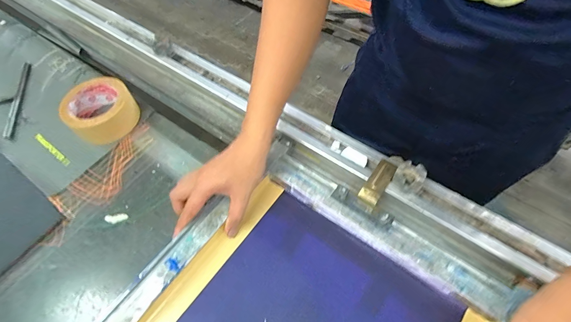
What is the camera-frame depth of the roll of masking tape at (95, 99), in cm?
50.3
